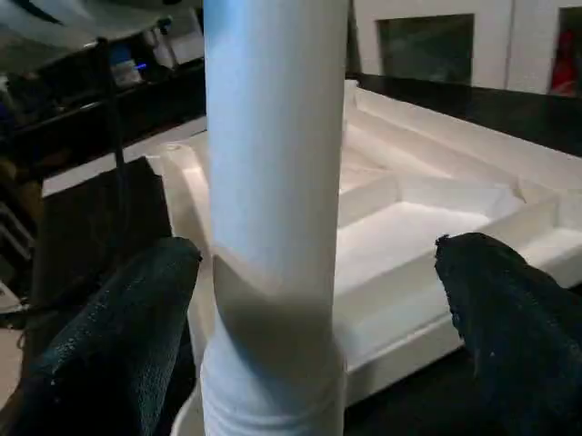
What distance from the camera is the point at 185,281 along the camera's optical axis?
0.278ft

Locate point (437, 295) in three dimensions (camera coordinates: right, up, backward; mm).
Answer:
(104, -55, -253)

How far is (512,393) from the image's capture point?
0.227 feet

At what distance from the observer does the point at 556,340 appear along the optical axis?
6.1 centimetres

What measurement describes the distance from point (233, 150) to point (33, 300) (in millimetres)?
397

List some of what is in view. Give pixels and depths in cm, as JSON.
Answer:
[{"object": "leg", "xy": [272, 183], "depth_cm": 9.0}]

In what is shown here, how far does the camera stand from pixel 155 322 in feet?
0.23

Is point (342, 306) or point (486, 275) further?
point (342, 306)

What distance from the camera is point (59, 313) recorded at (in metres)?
0.35

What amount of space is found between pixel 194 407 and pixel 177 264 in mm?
155

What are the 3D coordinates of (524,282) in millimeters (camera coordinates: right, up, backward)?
(47, -13, -71)

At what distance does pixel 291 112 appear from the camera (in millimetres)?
87

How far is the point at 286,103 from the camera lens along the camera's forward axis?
0.09m

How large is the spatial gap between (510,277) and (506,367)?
0.02 m

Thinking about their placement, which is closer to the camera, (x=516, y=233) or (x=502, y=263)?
(x=502, y=263)

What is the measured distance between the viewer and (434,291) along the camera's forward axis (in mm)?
257
